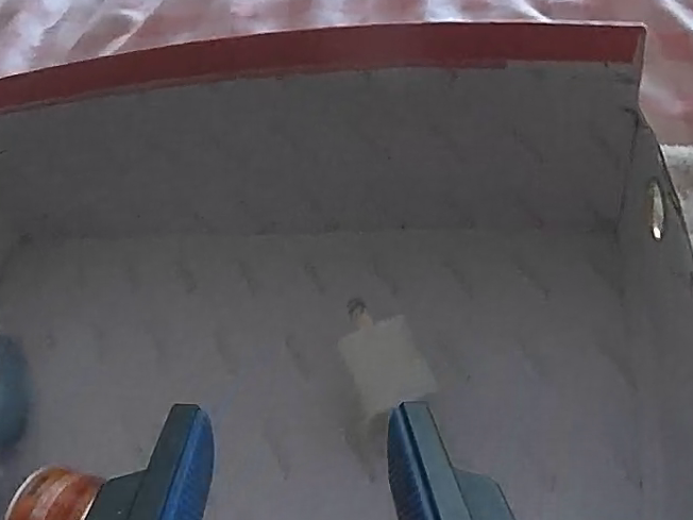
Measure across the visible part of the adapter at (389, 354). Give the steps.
Physical size ~ 2.1 cm
Edge pixels: (351, 374), (415, 342)
Size in pixels = sqrt((415 - 351)**2 + (374 - 342)**2) = 72 px
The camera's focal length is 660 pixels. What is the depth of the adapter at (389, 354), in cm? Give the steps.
Distance from the camera = focal length * physical size / size in pixels = 660 * 2.1 / 72 = 19.2 cm
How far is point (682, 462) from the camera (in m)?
0.141
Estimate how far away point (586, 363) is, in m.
0.195
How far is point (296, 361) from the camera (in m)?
0.223
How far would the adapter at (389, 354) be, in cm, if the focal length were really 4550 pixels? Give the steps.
Distance from the camera = focal length * physical size / size in pixels = 4550 * 2.1 / 72 = 132.7 cm
